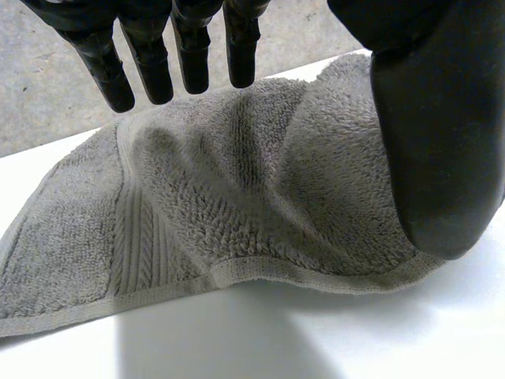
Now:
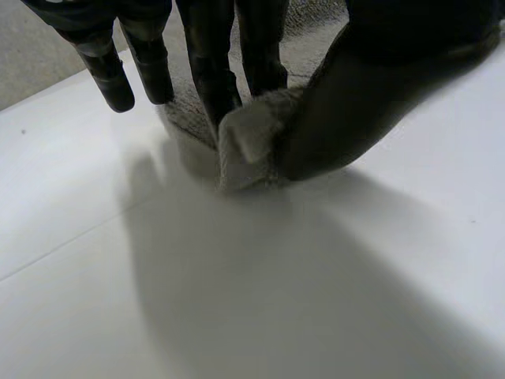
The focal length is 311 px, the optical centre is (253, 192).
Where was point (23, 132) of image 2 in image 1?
out of view
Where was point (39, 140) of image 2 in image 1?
out of view
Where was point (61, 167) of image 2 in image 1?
out of view
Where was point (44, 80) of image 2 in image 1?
out of view
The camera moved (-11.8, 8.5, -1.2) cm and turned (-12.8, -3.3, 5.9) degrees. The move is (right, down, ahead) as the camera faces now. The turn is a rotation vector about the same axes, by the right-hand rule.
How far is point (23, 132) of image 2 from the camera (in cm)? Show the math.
Match in image 1: out of view, so can't triangulate
Depth ≈ 25.5 cm
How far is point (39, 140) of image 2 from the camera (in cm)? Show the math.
Match in image 1: out of view, so can't triangulate
Depth ≈ 23.9 cm
